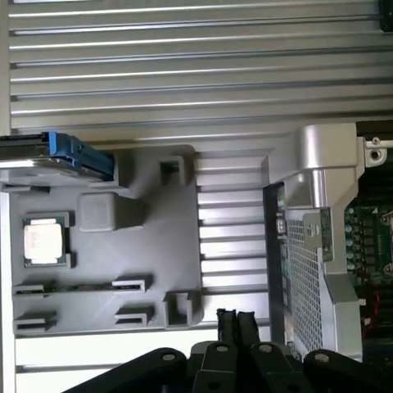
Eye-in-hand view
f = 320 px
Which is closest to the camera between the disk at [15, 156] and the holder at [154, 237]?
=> disk
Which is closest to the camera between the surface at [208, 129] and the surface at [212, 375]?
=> surface at [212, 375]
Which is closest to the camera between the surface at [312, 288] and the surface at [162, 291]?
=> surface at [312, 288]
